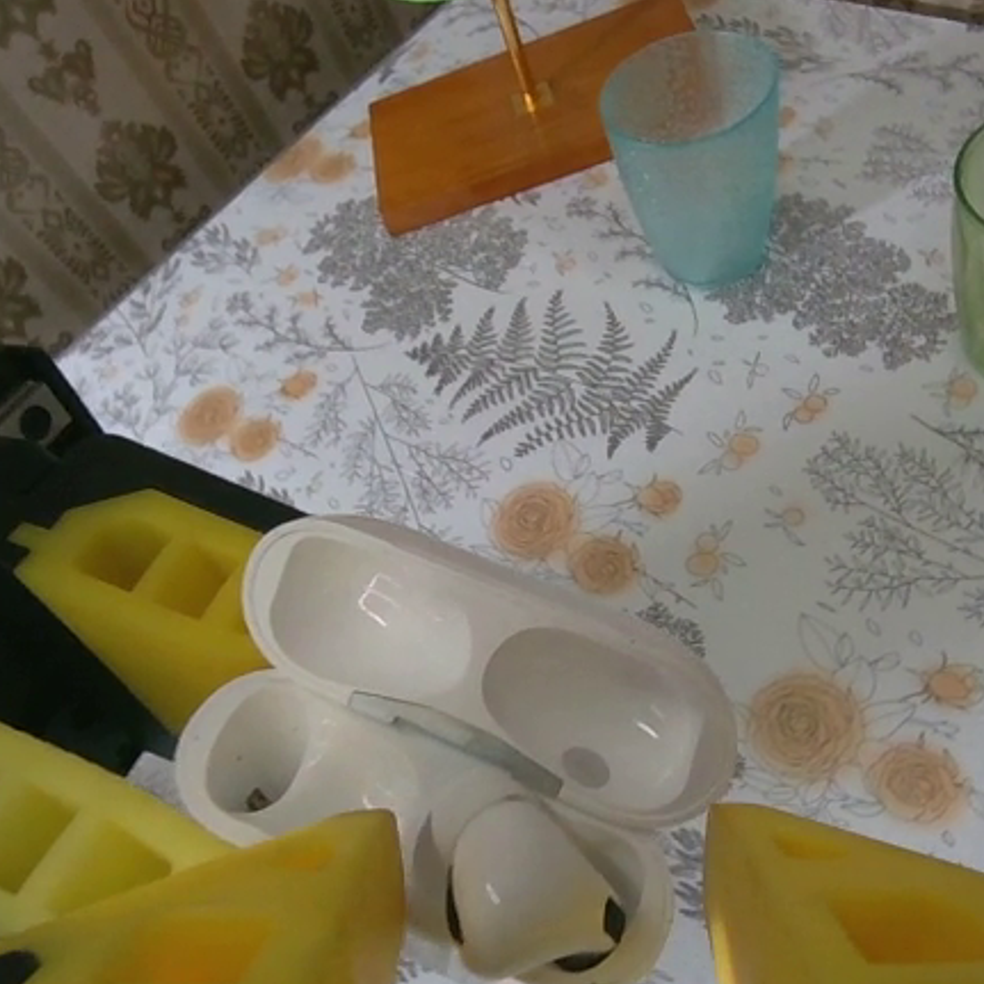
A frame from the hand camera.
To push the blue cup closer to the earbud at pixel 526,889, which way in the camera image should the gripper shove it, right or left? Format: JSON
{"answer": "left"}

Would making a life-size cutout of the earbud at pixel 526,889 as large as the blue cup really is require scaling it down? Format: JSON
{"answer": "no"}

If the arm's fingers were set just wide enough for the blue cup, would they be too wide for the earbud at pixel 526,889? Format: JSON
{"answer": "yes"}

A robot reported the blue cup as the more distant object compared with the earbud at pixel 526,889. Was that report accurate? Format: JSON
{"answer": "yes"}

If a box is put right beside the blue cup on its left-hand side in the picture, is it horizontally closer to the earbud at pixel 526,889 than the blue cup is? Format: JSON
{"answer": "yes"}

